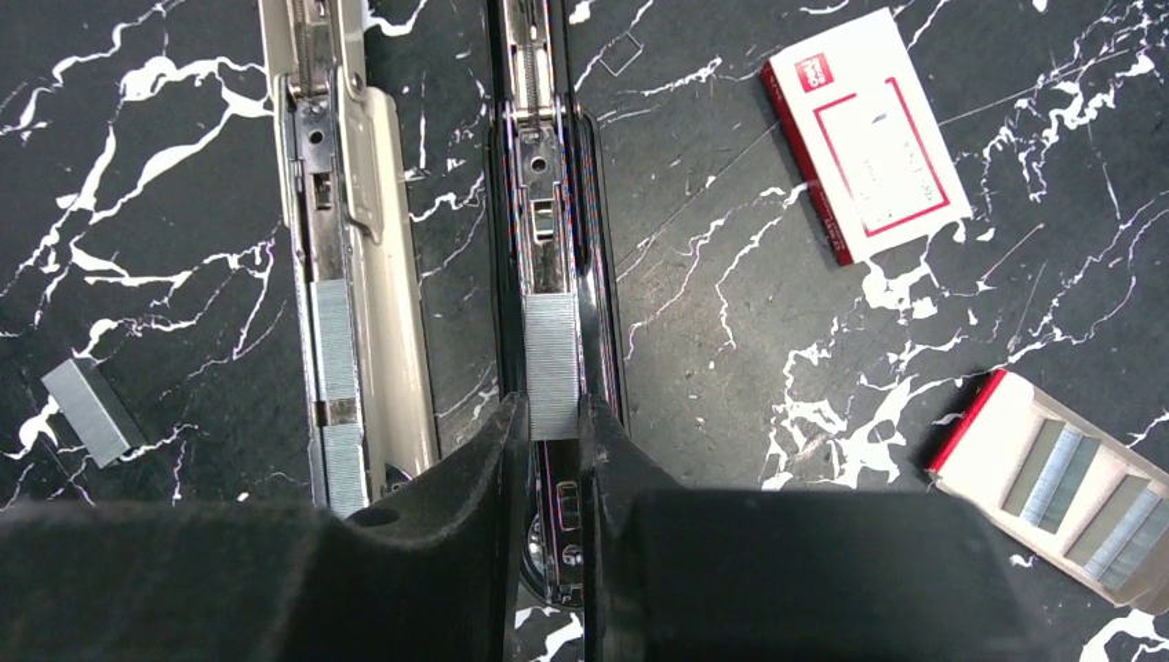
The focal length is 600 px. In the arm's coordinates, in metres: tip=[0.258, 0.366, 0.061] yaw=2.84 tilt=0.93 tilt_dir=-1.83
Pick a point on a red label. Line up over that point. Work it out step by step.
Red label: pixel (814, 72)
Going straight down, the gripper lands at: (554, 407)
Error right in the image ≈ 0.076 m
Error up in the image ≈ 0.098 m
Image right, in the arm's axes = (cos(yaw), sin(yaw)) = (cos(2.84), sin(2.84)) = (-0.955, 0.297)
Image up, in the arm's axes = (-sin(yaw), cos(yaw)) = (-0.297, -0.955)
Move = error right × image right + error up × image up = 0.076 × (-0.955, 0.297) + 0.098 × (-0.297, -0.955) = (-0.102, -0.071) m
Goal = tip + move = (0.258, 0.366) + (-0.102, -0.071) = (0.156, 0.295) m
Length of the move = √((-0.102)² + (-0.071)²) = 0.124 m
Lined up before the move (within 0.02 m)? 0.124 ≥ 0.02, so no
